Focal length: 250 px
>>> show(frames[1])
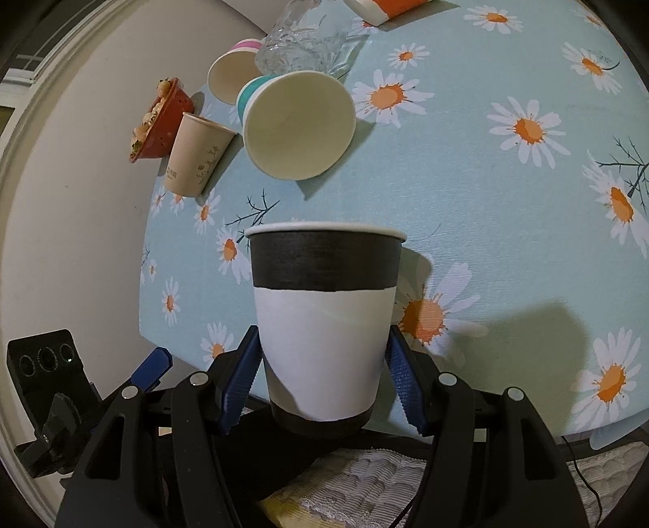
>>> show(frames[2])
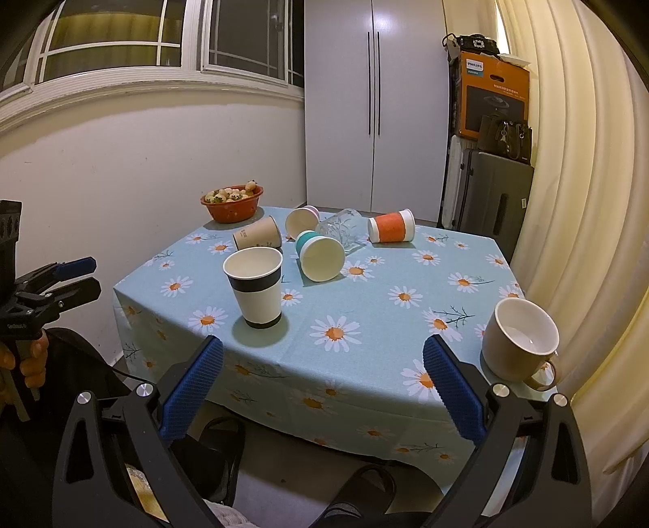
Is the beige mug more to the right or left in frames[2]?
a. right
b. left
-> a.
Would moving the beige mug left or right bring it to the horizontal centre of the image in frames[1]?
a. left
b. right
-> b.
